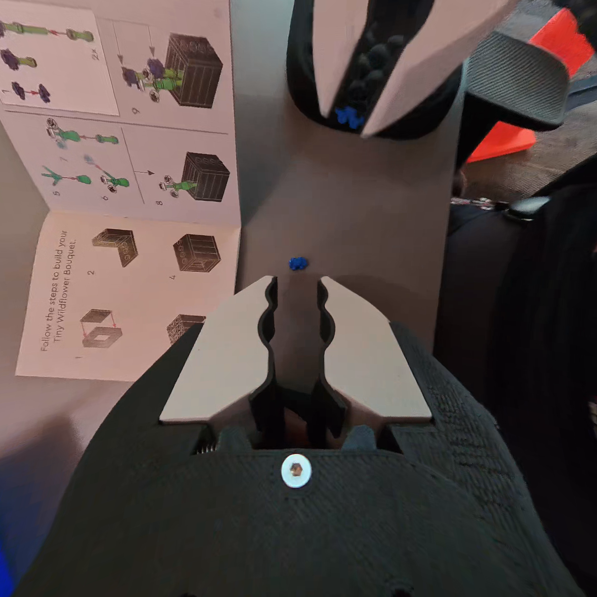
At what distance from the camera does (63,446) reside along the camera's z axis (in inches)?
5.53

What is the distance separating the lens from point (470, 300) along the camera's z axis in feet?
0.581

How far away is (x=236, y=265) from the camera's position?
158 mm

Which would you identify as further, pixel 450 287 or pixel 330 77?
pixel 450 287

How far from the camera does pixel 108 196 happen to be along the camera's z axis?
0.498 ft

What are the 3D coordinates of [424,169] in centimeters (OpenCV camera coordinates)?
(9.1, -9.3, 18.1)

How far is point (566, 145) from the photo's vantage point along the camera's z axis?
103.9 centimetres

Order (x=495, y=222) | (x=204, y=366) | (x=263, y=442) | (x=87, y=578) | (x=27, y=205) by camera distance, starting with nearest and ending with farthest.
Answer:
(x=87, y=578)
(x=204, y=366)
(x=263, y=442)
(x=27, y=205)
(x=495, y=222)

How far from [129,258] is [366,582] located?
0.583ft

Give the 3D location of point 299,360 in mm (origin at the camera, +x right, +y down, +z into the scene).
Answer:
(1, 38, 155)

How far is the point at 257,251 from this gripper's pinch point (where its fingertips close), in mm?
40

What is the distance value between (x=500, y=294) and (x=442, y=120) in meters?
0.135

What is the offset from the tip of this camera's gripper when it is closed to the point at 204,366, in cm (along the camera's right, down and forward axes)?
(-2.8, 3.0, -6.7)

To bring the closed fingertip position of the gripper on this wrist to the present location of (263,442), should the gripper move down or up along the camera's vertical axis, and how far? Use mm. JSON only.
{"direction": "down", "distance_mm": 88}

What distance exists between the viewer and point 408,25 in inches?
6.29

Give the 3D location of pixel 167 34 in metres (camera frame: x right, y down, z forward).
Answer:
(-0.058, -0.117, 0.111)

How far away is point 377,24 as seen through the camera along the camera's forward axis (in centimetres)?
16.6

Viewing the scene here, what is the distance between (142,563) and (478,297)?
208 millimetres

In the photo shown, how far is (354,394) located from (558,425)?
0.144 metres

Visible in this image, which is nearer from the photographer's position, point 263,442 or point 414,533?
point 414,533

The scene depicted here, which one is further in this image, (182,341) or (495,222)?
(495,222)

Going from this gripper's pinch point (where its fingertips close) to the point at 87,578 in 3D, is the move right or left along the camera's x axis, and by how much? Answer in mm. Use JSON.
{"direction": "left", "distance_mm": 31}

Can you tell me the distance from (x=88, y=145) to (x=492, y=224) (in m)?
0.282

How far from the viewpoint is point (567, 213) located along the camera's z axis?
167 millimetres

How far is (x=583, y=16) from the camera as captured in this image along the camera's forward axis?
0.164 m

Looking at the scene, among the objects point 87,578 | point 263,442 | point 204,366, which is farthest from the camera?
point 263,442

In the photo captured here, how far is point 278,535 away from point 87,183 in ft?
0.630
